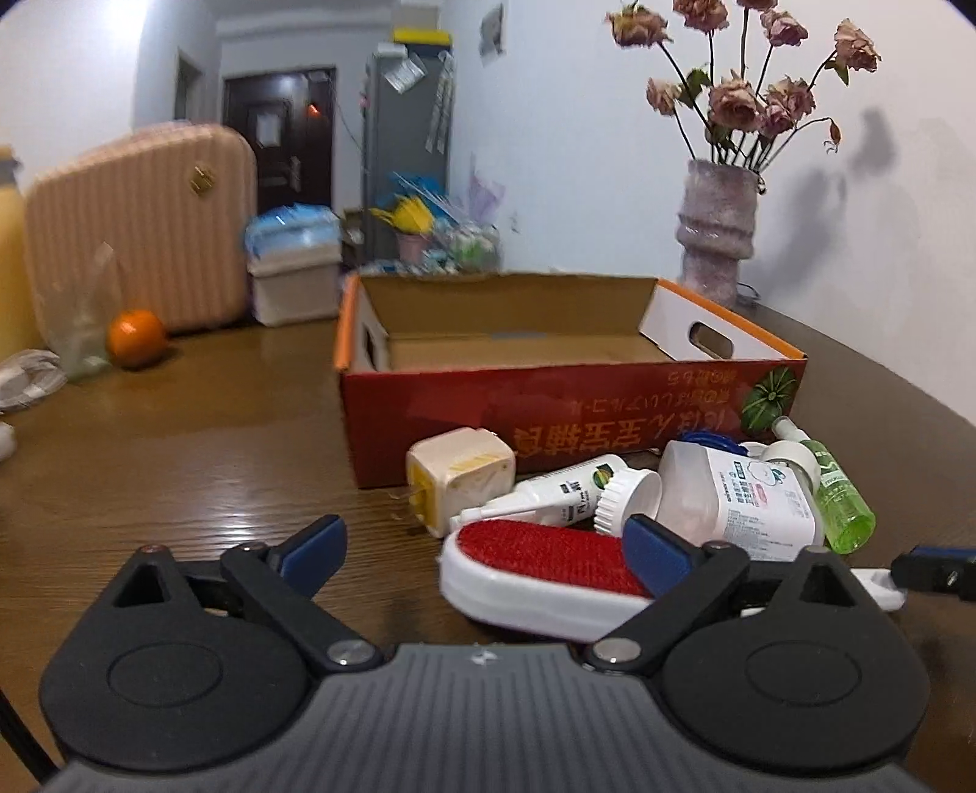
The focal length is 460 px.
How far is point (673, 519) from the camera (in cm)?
18.3
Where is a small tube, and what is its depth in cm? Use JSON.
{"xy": [549, 488], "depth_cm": 21.0}
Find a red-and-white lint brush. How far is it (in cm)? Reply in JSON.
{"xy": [543, 568], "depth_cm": 15.3}
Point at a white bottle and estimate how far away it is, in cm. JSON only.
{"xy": [739, 495], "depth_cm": 18.3}
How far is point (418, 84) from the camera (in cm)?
241.2
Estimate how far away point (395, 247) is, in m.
2.860
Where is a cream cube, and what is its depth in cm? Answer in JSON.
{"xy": [457, 476], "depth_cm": 19.8}
